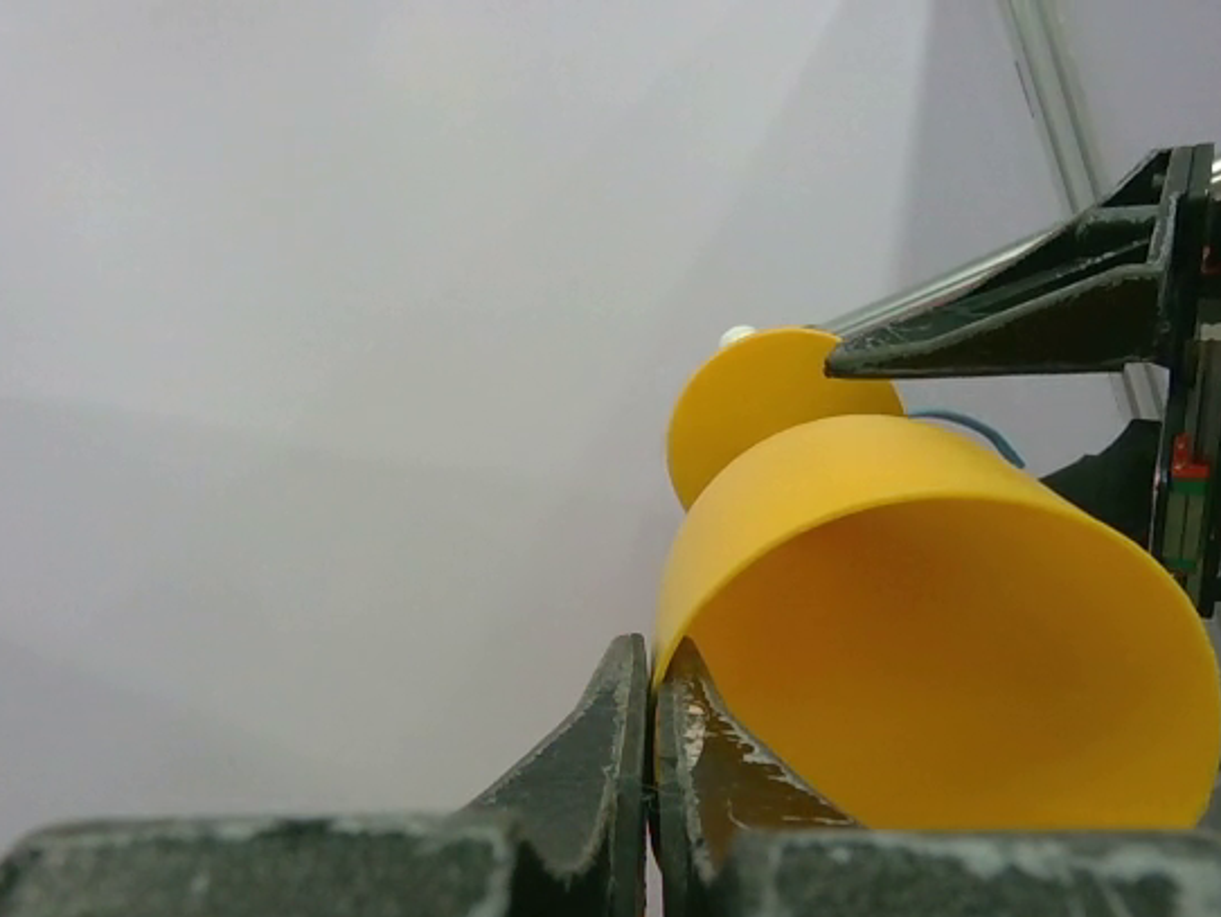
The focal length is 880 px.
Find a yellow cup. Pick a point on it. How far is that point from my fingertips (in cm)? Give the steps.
Where the fingertips would meet: at (655, 652), depth ≈ 14.9 cm
Yellow cup: at (954, 652), depth ≈ 17.4 cm
Forward = object depth - fingertip depth = 17.4 - 14.9 = 2.5 cm
Right of the fingertips ≈ 5.9 cm
Down from the fingertips ≈ 0.3 cm
Total distance = √(forward² + right² + down²) = √(2.5² + 5.9² + 0.3²) = 6.4 cm
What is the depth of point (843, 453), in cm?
14.0
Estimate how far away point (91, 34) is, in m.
0.570
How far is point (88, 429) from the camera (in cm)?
58.5
